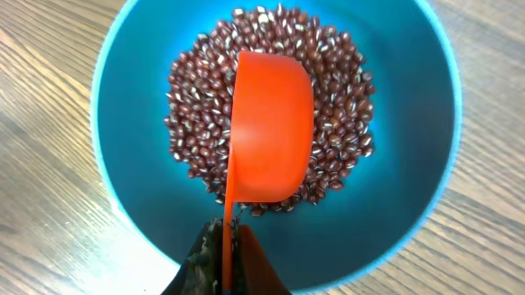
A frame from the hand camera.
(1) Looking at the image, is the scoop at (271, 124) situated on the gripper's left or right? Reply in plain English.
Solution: Compared with the jaws, the scoop at (271, 124) is off to the right.
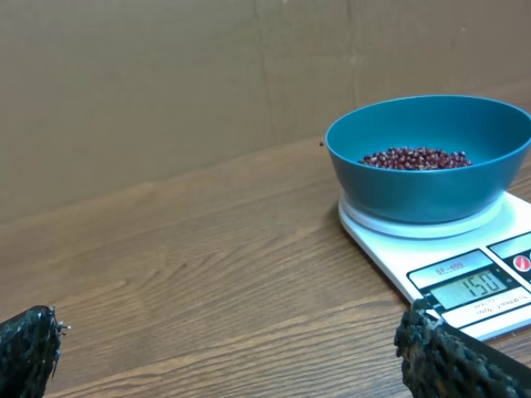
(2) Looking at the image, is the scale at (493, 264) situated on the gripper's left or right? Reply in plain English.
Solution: Compared with the jaws, the scale at (493, 264) is off to the right.
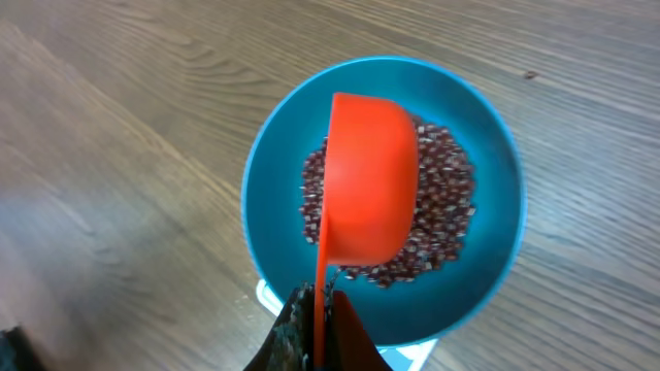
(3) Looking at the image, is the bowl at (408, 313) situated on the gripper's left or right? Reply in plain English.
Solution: Compared with the jaws, the bowl at (408, 313) is off to the right.
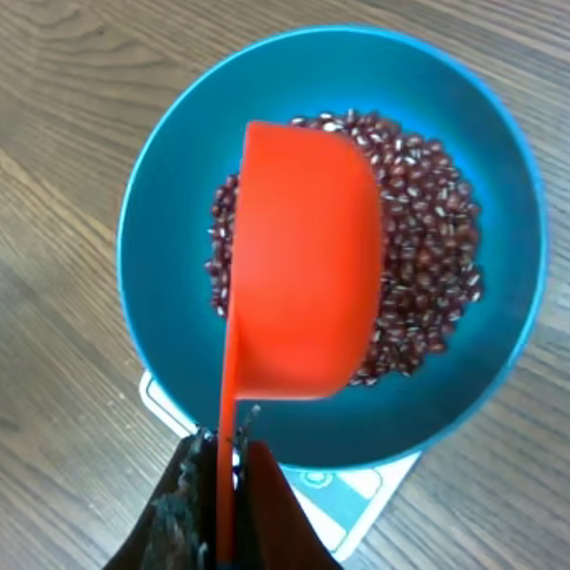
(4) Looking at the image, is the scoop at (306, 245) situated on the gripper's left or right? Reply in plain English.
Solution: Compared with the jaws, the scoop at (306, 245) is off to the right.
